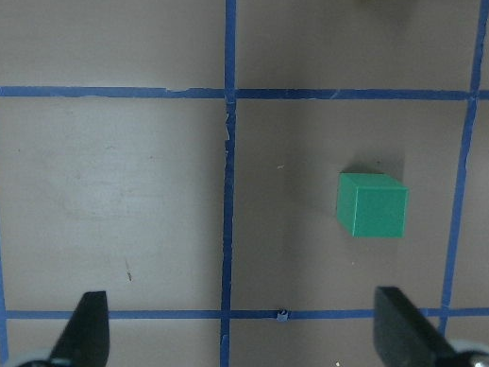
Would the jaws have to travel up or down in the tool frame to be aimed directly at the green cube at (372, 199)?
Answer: down
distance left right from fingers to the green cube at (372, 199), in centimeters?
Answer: 14.0 to the right
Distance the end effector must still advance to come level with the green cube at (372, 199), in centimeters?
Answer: 24.0
